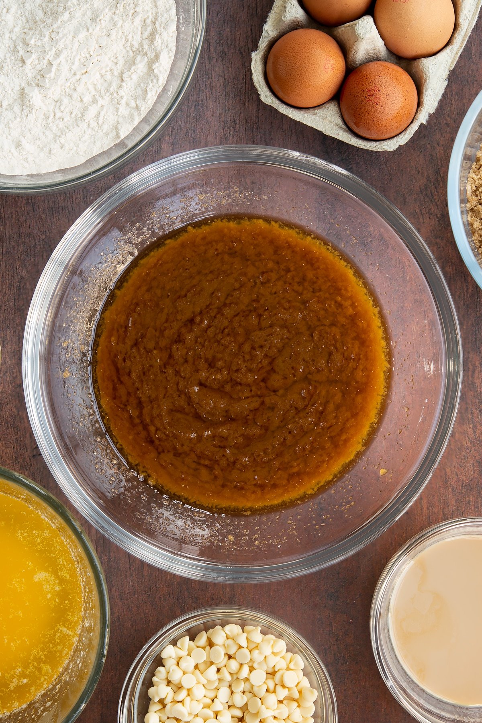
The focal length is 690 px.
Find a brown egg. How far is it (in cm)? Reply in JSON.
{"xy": [305, 68], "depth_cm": 36.9}
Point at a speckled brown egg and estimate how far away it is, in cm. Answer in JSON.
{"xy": [378, 101], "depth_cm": 36.9}
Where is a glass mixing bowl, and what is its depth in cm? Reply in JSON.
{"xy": [384, 276], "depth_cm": 41.9}
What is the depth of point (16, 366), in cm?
41.7
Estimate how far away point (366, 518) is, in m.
0.416
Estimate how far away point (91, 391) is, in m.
0.421
